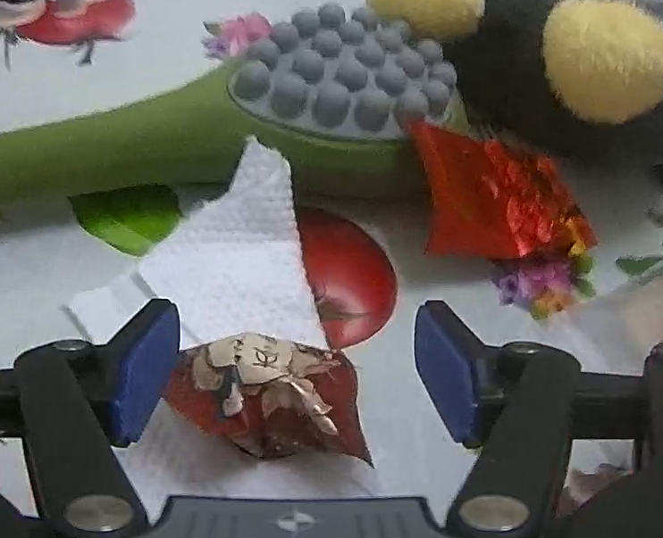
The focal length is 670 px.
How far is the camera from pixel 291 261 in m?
0.239

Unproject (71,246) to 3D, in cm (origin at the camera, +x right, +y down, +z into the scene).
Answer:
(-9.2, -0.6, 22.7)

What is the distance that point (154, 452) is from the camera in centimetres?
18.7

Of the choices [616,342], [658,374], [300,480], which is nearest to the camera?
[658,374]

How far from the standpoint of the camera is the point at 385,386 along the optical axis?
0.748 feet

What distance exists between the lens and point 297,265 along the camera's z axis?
239 mm

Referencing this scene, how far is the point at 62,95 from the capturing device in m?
0.268

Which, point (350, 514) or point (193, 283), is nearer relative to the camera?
point (350, 514)

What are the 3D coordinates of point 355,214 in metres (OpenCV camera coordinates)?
(0.010, -0.022, 0.275)

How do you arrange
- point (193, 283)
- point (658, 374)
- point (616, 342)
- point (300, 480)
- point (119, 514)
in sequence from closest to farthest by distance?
point (119, 514)
point (658, 374)
point (300, 480)
point (193, 283)
point (616, 342)

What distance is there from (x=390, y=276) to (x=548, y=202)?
86 mm

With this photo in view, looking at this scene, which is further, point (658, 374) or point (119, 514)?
point (658, 374)

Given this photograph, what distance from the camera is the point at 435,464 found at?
214 mm

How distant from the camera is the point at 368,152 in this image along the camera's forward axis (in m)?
0.252

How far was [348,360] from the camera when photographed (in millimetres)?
210

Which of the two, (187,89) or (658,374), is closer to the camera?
(658,374)

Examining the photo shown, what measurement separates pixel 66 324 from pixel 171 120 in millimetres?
85

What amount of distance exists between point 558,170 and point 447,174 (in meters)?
0.113

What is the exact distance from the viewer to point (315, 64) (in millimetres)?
253

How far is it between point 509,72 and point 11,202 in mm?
221

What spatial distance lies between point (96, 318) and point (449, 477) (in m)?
0.127

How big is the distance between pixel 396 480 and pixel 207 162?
13.2 centimetres

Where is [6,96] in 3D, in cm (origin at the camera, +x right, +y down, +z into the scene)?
(-14.2, -7.1, 25.9)
